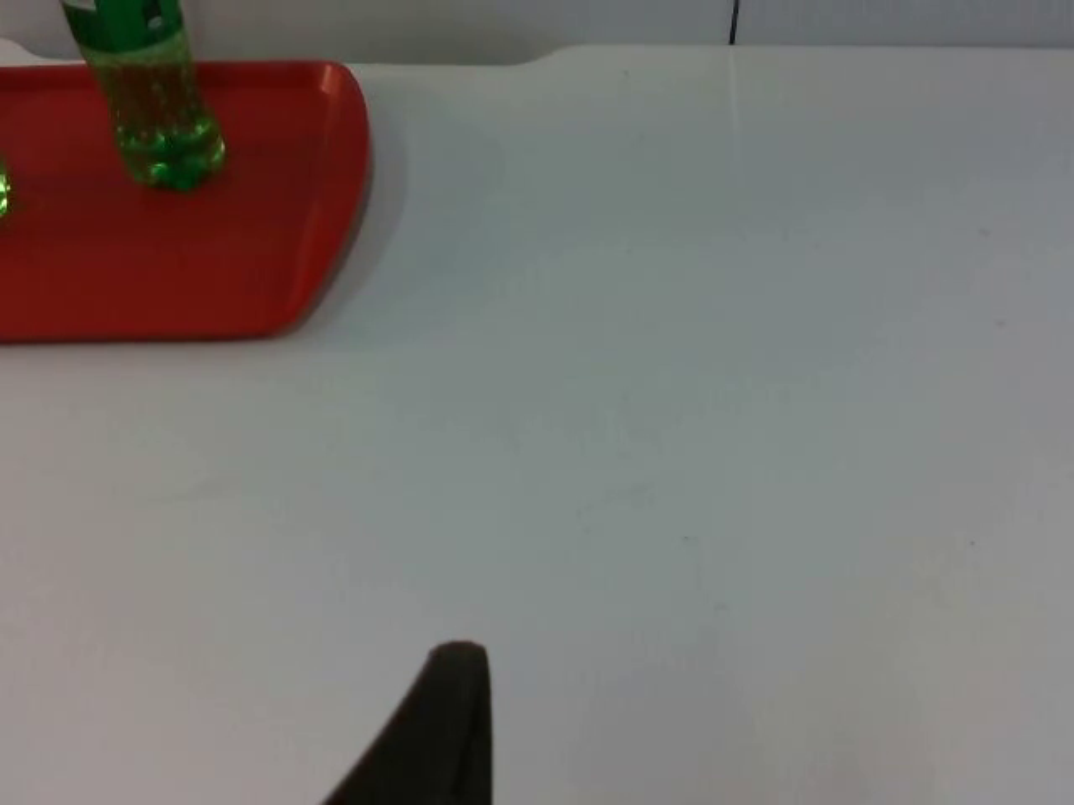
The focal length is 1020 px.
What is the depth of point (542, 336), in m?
0.548
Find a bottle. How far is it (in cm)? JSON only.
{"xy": [131, 41], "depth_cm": 55.0}
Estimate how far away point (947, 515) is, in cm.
46.8
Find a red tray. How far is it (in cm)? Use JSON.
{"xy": [109, 259], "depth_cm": 58.9}
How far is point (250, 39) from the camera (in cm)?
74.3
